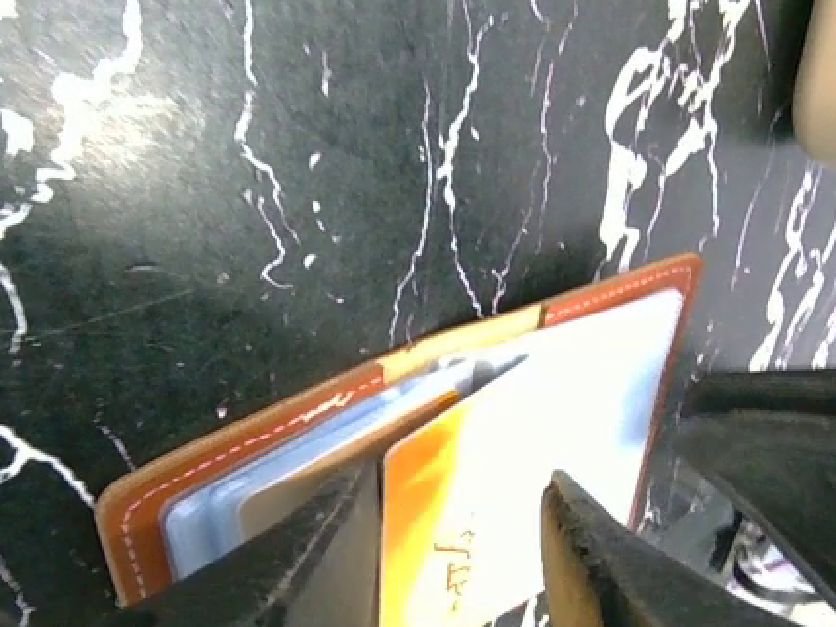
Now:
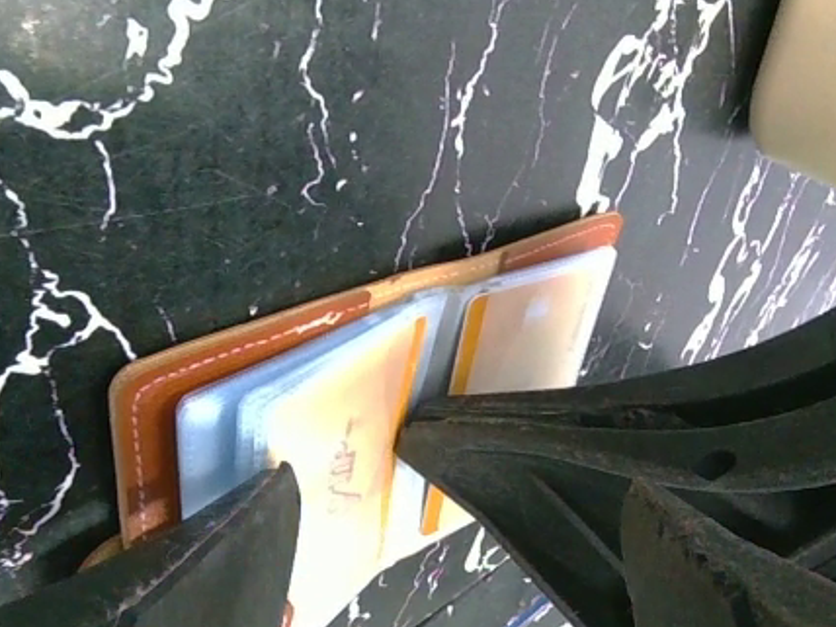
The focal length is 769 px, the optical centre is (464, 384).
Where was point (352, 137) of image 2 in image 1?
[315, 207]
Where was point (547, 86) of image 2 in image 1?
[549, 119]
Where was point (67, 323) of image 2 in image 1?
out of view
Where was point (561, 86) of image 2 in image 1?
[566, 116]
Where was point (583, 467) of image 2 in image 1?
moved
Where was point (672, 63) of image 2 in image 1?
[696, 74]
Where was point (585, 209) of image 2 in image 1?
[611, 247]
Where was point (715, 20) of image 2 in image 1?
[742, 20]
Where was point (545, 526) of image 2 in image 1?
moved
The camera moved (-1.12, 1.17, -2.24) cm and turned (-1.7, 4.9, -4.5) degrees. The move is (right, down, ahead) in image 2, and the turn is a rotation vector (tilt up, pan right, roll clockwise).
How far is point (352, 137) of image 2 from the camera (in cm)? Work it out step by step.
In image 1: (315, 207)
Lens distortion: small
Without the rotation = (315, 207) rotated by (1.7, -4.9, 4.5) degrees = (260, 165)
Disparity in x = 260 - 352 = -92 px
Pixels from centre = 260 - 464 = -204 px
Depth = (focal length * move right - pixels from centre * move ahead) / disparity = (769 * (-1.12) - (-204) * (-2.24)) / (-92) = (-861.28 - 456.96) / (-92) = -1318.24 / (-92) = 14.3 cm
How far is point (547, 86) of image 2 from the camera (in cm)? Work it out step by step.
In image 1: (549, 119)
Lens distortion: small
Without the rotation = (549, 119) rotated by (1.7, -4.9, 4.5) degrees = (505, 100)
Disparity in x = 505 - 547 = -42 px
Pixels from centre = 505 - 464 = 41 px
Depth = (focal length * move right - pixels from centre * move ahead) / disparity = (769 * (-1.12) - 41 * (-2.24)) / (-42) = (-861.28 - (-91.84)) / (-42) = -769.44 / (-42) = 18.3 cm
